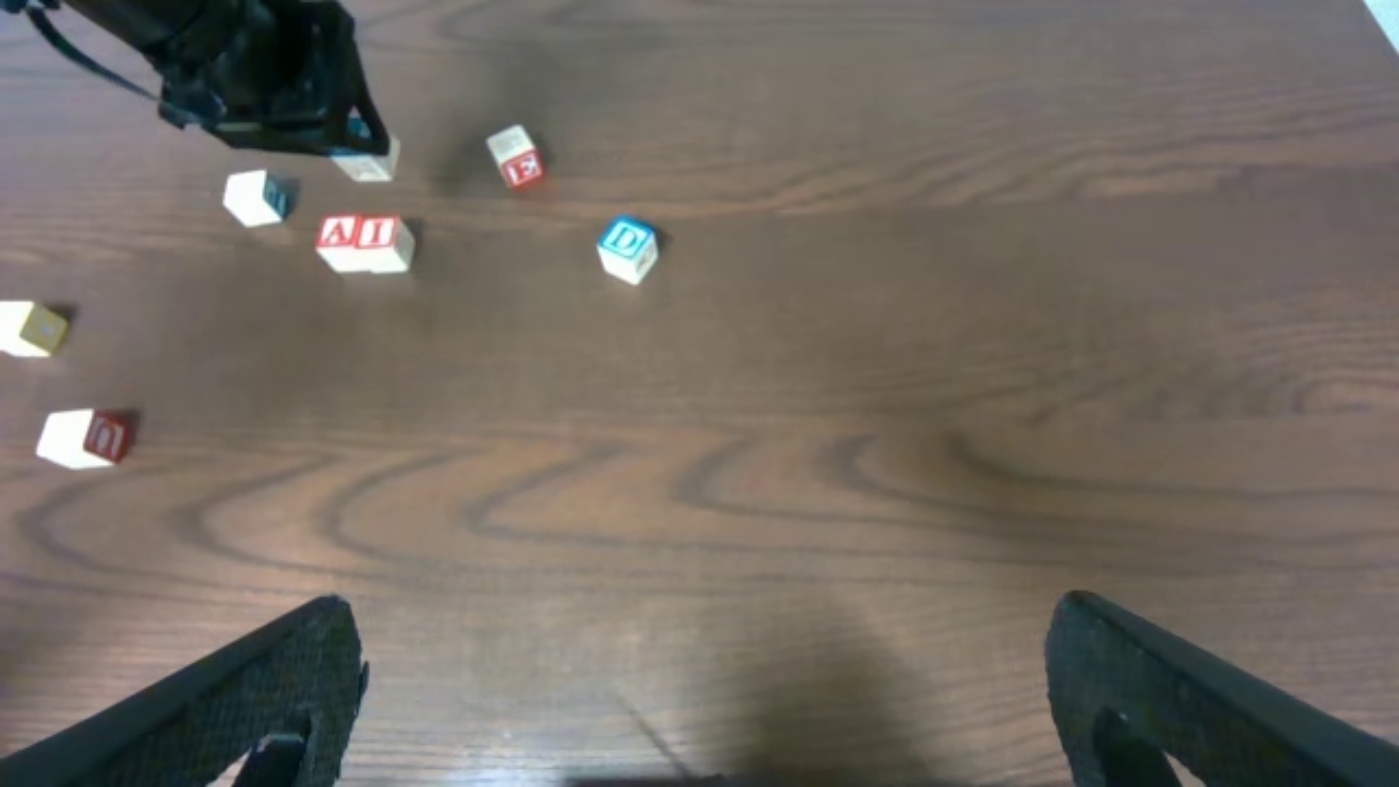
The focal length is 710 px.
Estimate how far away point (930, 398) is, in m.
0.458
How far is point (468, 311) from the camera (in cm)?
51.6
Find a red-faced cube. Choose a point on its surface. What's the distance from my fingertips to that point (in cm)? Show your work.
Where the fingertips would meet: at (691, 650), depth ≈ 9.5 cm
Red-faced cube: at (512, 145), depth ≈ 54.0 cm
Ahead = object depth - fingertip depth = 54.0 - 9.5 = 44.5 cm
Right of the fingertips ≈ -13.7 cm
Down from the fingertips ≈ -22.2 cm
Distance = √(ahead² + right² + down²) = √(44.5² + (-13.7)² + (-22.2)²) = 51.6 cm
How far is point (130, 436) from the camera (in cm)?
49.4
